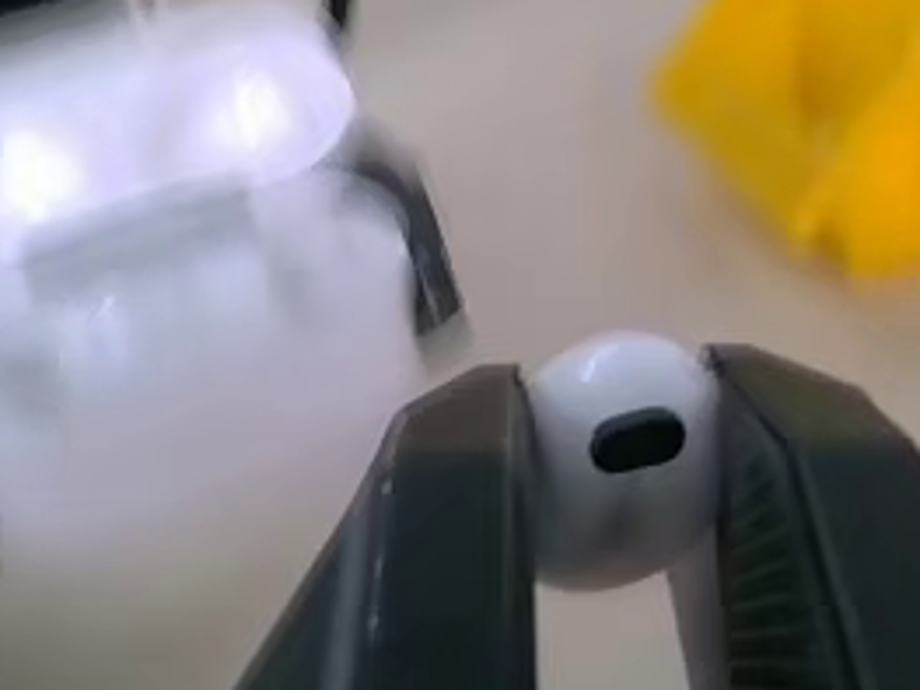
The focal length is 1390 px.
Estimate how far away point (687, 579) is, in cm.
9.7
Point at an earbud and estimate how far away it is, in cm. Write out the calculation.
Position in the image: (620, 404)
Edges: (619, 334), (633, 578)
Size in the image = √((633 - 619)² + (578 - 334)²) = 244 px
Actual size ≈ 1.7 cm
Distance = focal length × actual size / size in the image = 1390 × 1.7 / 244 = 9.7 cm
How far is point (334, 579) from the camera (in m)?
0.071
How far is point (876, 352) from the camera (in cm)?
37.4
